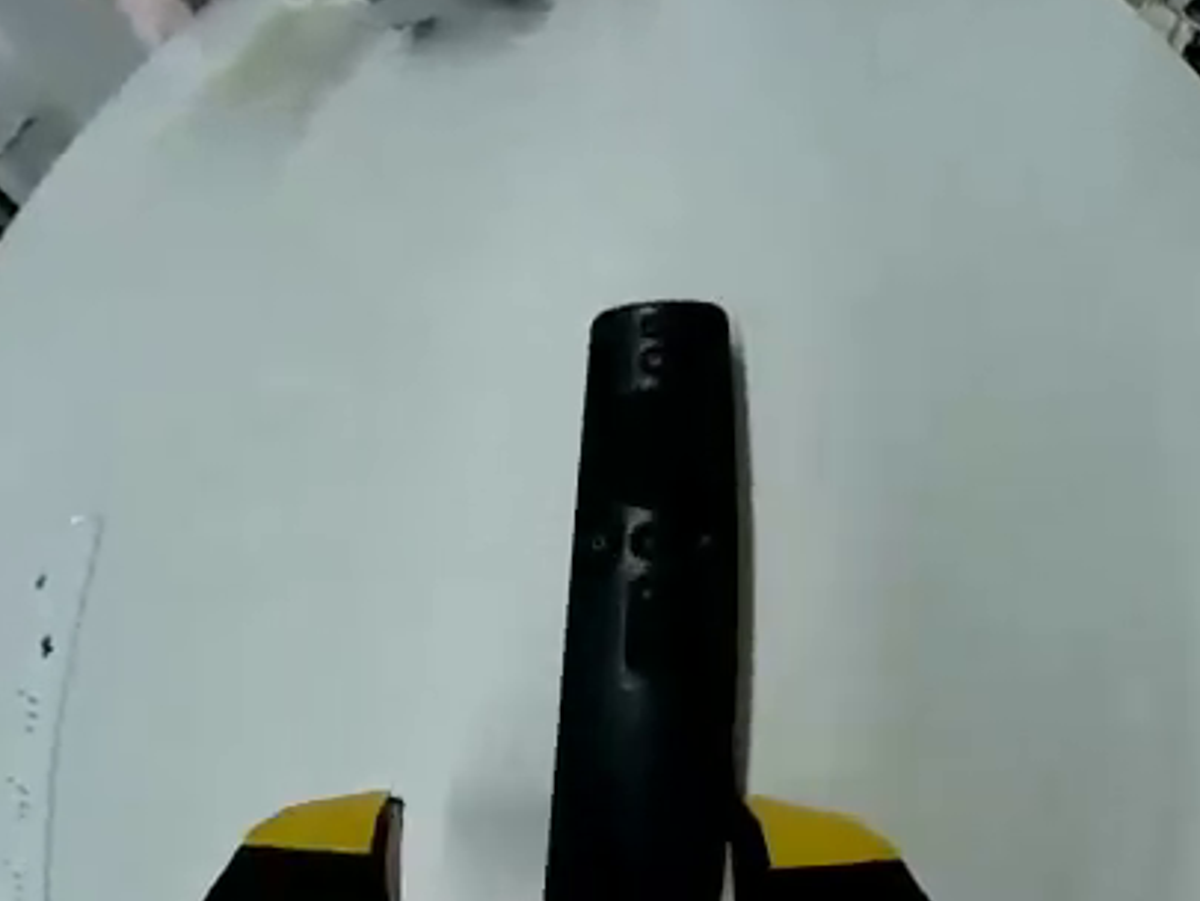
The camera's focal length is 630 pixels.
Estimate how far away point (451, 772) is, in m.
0.146
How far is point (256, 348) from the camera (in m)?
0.224
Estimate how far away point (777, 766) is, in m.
0.129
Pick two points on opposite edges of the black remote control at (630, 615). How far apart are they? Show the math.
Real span ≈ 3.9 cm
Edge pixels: (570, 611), (738, 624)
Span in pixels = √((738 - 570)² + (624 - 611)²) = 169 px
